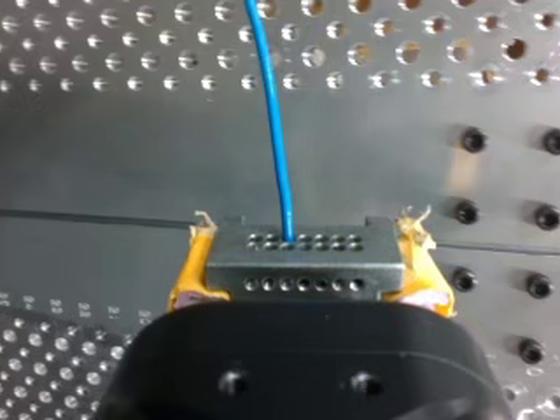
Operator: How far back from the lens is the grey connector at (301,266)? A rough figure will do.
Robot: ~11 centimeters
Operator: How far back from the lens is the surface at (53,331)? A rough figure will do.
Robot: ~32 centimeters
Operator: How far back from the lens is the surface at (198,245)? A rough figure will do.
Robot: ~12 centimeters
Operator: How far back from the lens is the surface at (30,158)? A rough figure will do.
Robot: ~30 centimeters
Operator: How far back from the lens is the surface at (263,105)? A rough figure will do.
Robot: ~24 centimeters
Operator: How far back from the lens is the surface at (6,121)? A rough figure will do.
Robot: ~30 centimeters
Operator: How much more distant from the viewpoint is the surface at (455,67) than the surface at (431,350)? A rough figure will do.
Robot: ~13 centimeters
